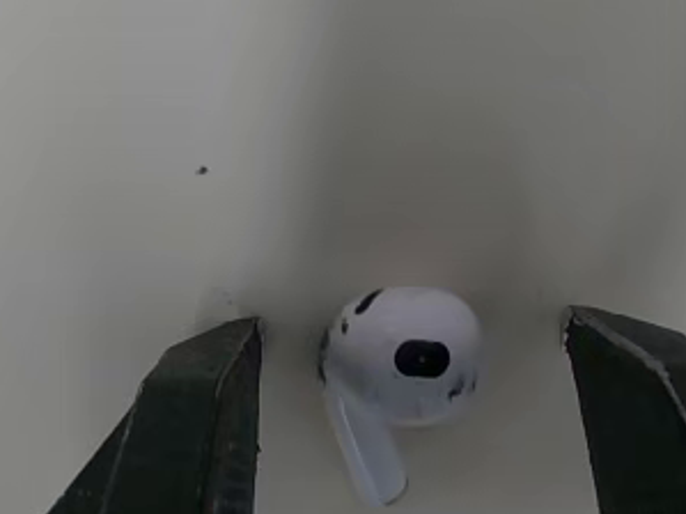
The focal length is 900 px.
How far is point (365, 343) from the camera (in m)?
0.098
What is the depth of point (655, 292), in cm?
10.3
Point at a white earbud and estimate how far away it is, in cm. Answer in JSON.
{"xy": [400, 352], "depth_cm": 9.8}
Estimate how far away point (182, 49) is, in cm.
9.0
